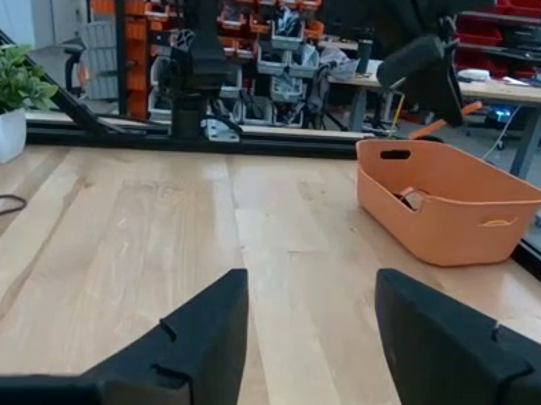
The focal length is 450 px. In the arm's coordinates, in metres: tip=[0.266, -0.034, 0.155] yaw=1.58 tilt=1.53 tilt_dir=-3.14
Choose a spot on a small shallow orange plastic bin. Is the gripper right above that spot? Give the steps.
Small shallow orange plastic bin: at (477, 205)
Going straight down, the gripper lands: below the image
Gap right in the image ≈ 0.195 m
Gap up in the image ≈ 0.291 m
Image right, in the arm's axes = (cos(yaw), sin(yaw)) = (cos(1.58), sin(1.58)) = (-0.009, 1.000)
Image up, in the arm's axes = (-sin(yaw), cos(yaw)) = (-1.000, -0.009)
Move = gap right × image right + gap up × image up = 0.195 × (-0.009, 1.000) + 0.291 × (-1.000, -0.009) = (-0.293, 0.192) m
Target = tip + move = (0.266, -0.034) + (-0.293, 0.192) = (-0.027, 0.158) m
Length of the move = √((-0.293)² + 0.192²) = 0.350 m
Lined up (within 0.02 m)? 0.350 ≥ 0.02, so no
